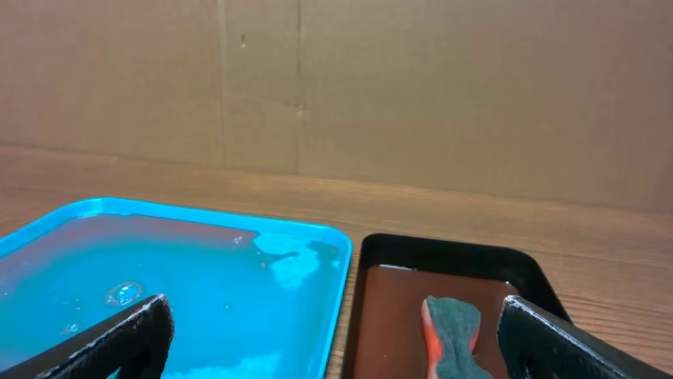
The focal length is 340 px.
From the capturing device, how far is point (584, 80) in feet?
1.719

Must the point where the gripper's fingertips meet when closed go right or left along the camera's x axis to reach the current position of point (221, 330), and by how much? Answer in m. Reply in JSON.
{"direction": "left", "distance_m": 0.104}

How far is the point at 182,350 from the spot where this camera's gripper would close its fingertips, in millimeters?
259

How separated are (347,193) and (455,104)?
0.235 meters

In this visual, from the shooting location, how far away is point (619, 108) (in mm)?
530

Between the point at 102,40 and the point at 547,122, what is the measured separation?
0.805 meters

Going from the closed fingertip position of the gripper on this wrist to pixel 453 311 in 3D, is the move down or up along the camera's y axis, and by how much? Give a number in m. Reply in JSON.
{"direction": "down", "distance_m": 0.082}

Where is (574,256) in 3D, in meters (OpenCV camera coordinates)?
(0.323, 0.091, 0.453)

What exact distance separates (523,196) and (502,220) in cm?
11.2

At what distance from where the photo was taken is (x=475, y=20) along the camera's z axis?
0.518m

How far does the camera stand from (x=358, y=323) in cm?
32.5

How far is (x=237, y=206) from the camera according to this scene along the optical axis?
1.774 ft

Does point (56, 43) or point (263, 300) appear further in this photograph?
point (56, 43)

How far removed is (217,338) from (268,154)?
1.343 feet

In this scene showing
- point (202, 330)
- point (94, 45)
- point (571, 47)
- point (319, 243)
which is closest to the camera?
point (202, 330)

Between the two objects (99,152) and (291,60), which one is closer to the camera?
(291,60)

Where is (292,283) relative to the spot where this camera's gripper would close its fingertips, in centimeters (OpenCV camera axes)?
(-4.4, 7.0, 28.1)

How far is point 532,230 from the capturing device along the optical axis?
20.14 inches

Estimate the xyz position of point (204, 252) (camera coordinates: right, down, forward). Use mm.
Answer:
(-160, 80, 423)

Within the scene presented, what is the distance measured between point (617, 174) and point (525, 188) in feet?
0.471

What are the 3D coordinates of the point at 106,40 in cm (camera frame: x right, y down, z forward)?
(-42.3, -27.5, 63.1)

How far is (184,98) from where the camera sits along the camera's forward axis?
2.126 ft

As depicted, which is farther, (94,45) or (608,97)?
(94,45)

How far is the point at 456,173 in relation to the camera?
0.613m

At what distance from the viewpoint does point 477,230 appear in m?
0.504

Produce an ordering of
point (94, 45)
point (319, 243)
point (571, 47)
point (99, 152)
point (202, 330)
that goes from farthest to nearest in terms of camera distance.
point (99, 152), point (94, 45), point (571, 47), point (319, 243), point (202, 330)

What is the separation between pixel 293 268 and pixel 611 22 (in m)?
0.567
